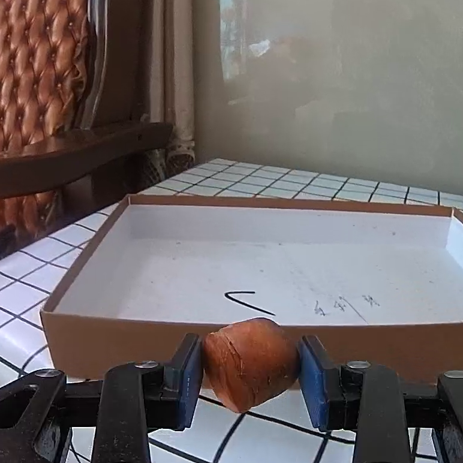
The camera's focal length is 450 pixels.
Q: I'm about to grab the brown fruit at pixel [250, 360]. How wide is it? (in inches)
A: I'd estimate 1.2 in.
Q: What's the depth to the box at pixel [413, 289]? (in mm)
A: Roughly 360 mm from the viewpoint.
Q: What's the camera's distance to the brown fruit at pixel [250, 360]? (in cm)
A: I'd say 13.4 cm.
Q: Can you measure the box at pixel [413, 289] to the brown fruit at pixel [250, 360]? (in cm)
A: Around 26.4 cm, point to point.
